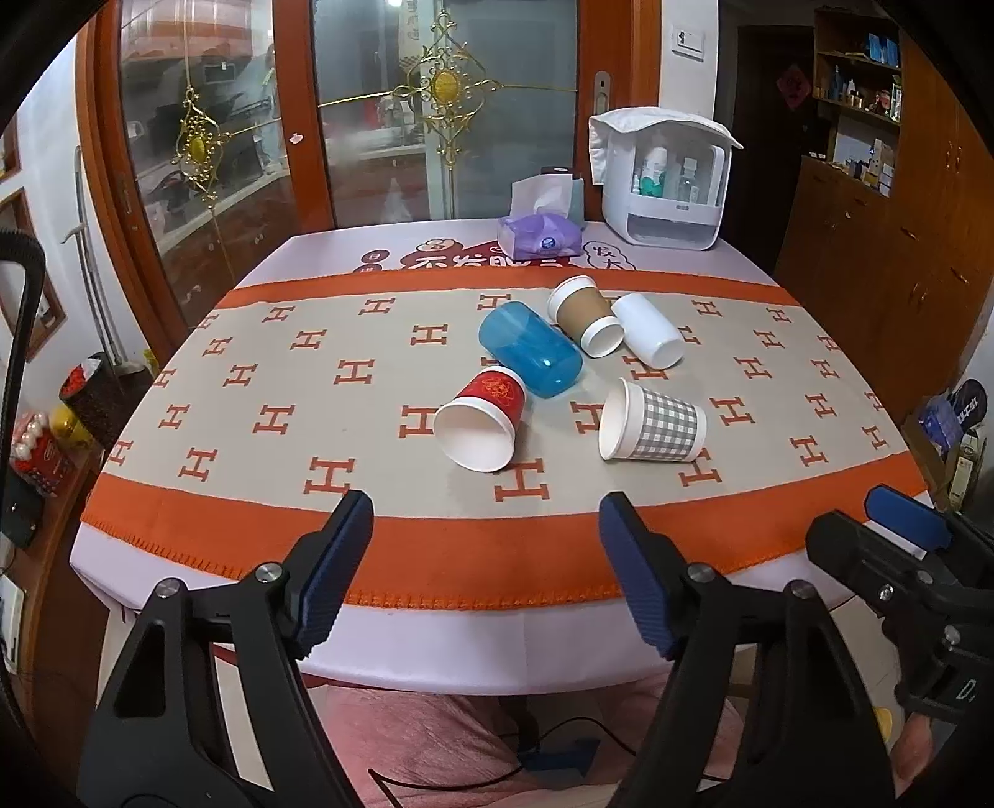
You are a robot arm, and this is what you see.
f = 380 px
After swapping the positions of the red paper cup at <478, 424> and the white cup at <653, 337> in an editor, which side of the red paper cup at <478, 424> is the white cup at <653, 337> on, right or left?
left
Approaching the red paper cup at <478, 424> to sweep it apart from the white cup at <653, 337>: come at it from the left or right, in camera terms?
right
